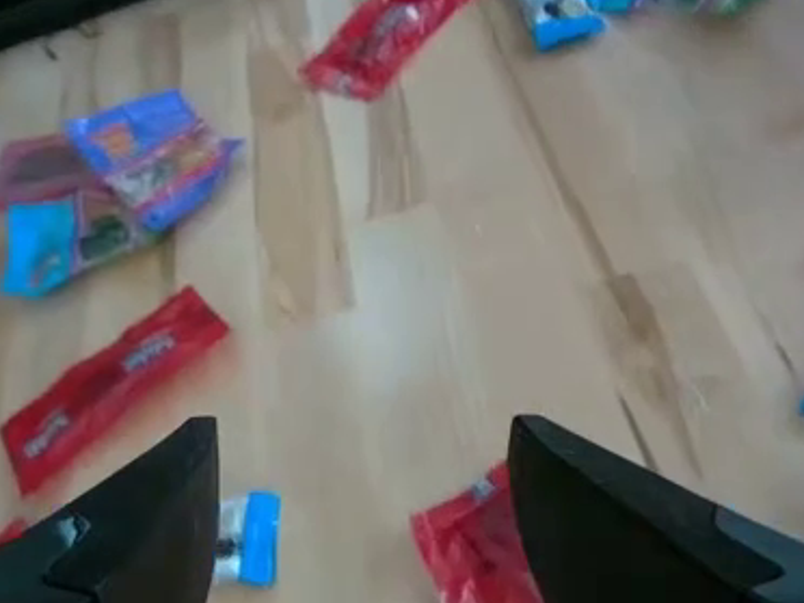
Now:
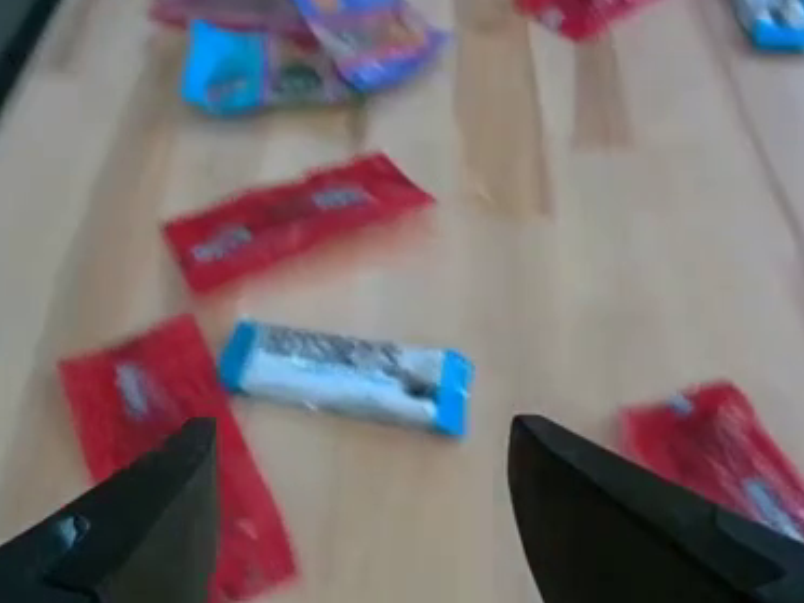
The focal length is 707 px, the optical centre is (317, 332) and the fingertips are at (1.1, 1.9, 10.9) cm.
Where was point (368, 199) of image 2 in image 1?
[175, 346]
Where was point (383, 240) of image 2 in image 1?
[195, 386]
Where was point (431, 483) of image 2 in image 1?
out of view
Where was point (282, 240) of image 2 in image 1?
[99, 415]
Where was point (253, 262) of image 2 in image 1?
[77, 445]
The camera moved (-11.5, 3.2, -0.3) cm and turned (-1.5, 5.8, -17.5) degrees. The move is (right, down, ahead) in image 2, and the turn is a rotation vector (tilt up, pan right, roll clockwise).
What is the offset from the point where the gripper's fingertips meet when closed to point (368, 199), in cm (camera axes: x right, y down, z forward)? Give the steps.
Same point in image 1: (175, 346)
Lens distortion: small
With the camera's turn undone = (175, 346) rotated by (1.5, -5.8, 17.5) degrees = (105, 272)
Disparity in x = 105 - 368 = -263 px
Pixels from centre = 105 - 317 = -212 px
Depth = (focal length * move right - pixels from centre * move ahead) / disparity = (707 * (-11.5) - (-212) * (-0.3)) / (-263) = (-8130.5 - 63.6) / (-263) = -8194.1 / (-263) = 31.2 cm
Right of the camera = (x - centre x) * depth / focal length = (368 - 317) * 31.2 / 707 = 2.3 cm
Down from the camera = (y - centre y) * depth / focal length = (199 - 332) * 31.2 / 707 = -5.9 cm
Offset = (right, down, depth) - fingertips = (2.3, -5.9, 31.2) - (1.1, 1.9, 10.9) = (1.2, -7.8, 20.3) cm
Between the fingers? no
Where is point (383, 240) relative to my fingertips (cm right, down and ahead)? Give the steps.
Same point in image 1: (195, 386)
Lens distortion: small
With the camera's turn undone = (195, 386) rotated by (1.5, -5.8, 17.5) degrees = (113, 318)
Disparity in x = 113 - 383 = -270 px
Pixels from centre = 113 - 317 = -204 px
Depth = (focal length * move right - pixels from centre * move ahead) / disparity = (707 * (-11.5) - (-204) * (-0.3)) / (-270) = (-8130.5 - 61.2) / (-270) = -8191.7 / (-270) = 30.3 cm
Right of the camera = (x - centre x) * depth / focal length = (383 - 317) * 30.3 / 707 = 2.8 cm
Down from the camera = (y - centre y) * depth / focal length = (240 - 332) * 30.3 / 707 = -3.9 cm
Offset = (right, down, depth) - fingertips = (2.8, -3.9, 30.3) - (1.1, 1.9, 10.9) = (1.7, -5.8, 19.4) cm
Between the fingers? no
